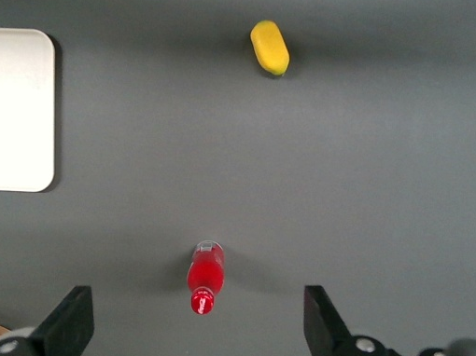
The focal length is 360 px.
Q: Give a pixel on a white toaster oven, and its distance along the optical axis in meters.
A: I can't answer that: there isn't a white toaster oven in the photo.
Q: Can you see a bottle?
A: Yes.
